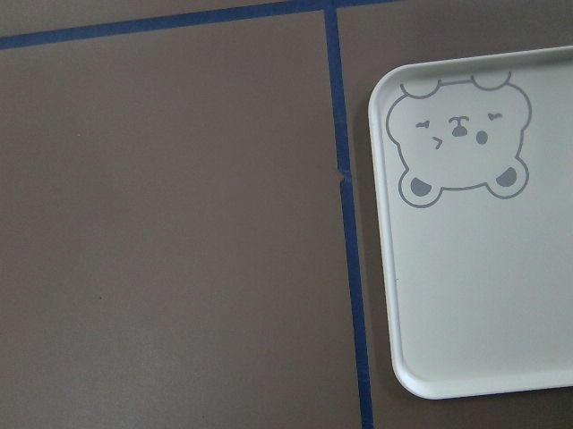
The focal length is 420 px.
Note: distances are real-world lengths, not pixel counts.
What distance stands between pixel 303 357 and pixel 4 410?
0.267 m

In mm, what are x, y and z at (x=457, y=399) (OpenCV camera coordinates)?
(141, 152, 345)

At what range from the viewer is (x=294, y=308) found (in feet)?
1.131

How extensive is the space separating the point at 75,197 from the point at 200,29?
0.171m

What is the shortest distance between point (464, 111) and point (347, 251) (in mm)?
143

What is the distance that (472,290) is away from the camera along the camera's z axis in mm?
336

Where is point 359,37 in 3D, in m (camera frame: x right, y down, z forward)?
(0.057, -0.141, 0.325)

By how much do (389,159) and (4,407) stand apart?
393mm

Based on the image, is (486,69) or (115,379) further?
(115,379)

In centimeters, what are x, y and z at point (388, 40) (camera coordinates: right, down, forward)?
(7.9, -13.8, 32.4)

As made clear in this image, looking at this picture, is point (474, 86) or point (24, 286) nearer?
point (474, 86)

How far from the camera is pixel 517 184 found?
32.8 centimetres

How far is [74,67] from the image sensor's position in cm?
33.6

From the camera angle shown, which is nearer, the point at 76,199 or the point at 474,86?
the point at 474,86

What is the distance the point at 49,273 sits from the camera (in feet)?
1.150

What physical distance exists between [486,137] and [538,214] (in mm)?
75

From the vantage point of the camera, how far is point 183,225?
343mm

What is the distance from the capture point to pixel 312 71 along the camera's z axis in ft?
1.078

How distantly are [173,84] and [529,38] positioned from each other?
11.05 inches

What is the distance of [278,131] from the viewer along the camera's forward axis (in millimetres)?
334

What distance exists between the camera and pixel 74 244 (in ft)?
1.141
